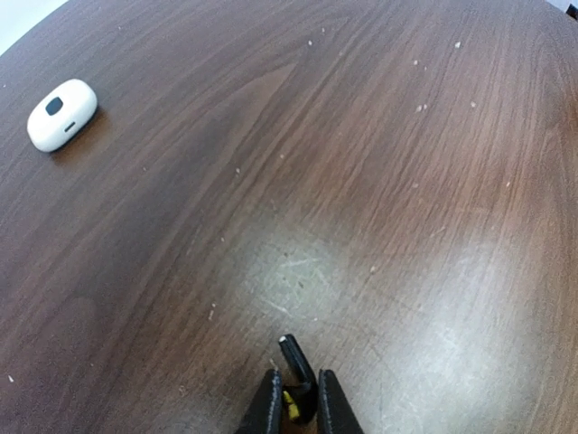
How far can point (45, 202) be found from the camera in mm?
140

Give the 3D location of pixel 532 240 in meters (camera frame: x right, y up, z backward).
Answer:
(0.126, -0.007, -0.129)

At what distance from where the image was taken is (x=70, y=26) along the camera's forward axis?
9.29 inches

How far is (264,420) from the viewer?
0.063 metres

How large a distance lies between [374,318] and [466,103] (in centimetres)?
15.0

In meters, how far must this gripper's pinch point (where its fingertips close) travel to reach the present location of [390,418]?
0.043

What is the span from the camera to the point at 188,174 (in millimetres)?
145

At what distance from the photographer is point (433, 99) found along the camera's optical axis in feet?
0.545

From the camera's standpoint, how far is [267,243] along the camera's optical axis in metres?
0.130

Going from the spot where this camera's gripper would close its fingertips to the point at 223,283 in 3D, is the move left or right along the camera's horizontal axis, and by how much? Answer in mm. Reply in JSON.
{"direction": "left", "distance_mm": 32}

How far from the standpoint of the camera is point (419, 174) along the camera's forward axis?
0.471 ft

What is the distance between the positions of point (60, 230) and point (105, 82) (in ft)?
0.395

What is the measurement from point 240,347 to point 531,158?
0.646 feet

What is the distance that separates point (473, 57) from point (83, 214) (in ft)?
0.959

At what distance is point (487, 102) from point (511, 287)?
126 mm

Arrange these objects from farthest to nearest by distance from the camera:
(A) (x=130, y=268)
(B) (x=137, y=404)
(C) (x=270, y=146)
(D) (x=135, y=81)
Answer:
(D) (x=135, y=81)
(C) (x=270, y=146)
(A) (x=130, y=268)
(B) (x=137, y=404)

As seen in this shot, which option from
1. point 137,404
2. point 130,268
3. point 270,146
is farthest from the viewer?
point 270,146

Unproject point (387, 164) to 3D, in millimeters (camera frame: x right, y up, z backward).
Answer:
(46, 31, -146)

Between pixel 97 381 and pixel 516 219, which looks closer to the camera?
pixel 97 381

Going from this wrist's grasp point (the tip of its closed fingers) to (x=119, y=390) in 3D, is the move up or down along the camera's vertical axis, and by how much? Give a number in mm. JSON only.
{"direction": "down", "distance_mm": 18}

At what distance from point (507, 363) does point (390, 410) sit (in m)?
0.059

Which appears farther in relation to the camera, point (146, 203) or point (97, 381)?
point (146, 203)

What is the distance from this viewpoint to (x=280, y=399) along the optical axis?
0.074 metres

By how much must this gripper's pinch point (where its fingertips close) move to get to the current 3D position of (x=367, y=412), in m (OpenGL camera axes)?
(0.026, -0.020, -0.008)

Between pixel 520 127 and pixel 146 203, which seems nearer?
pixel 146 203

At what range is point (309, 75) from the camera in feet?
0.567

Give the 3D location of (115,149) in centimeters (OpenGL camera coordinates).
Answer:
(-10.6, 4.5, -15.3)
